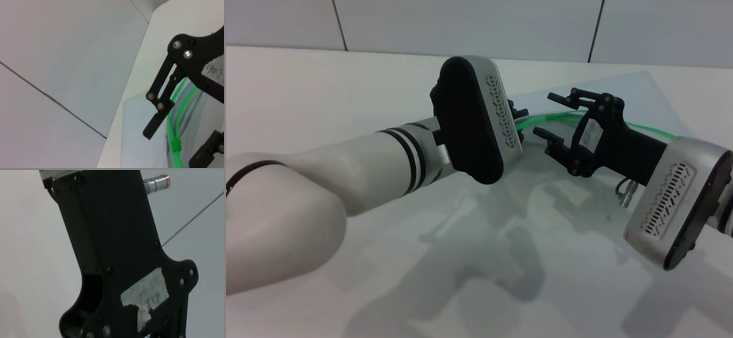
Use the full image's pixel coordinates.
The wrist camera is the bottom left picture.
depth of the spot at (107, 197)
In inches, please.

6.2 in.

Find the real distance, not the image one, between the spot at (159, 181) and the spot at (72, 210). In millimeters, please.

57 mm.

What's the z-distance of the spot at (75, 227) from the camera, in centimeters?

16.2 cm.

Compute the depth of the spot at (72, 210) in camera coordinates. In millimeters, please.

157 mm.

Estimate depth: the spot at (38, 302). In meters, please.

0.326 m.

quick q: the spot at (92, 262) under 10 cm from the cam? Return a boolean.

False

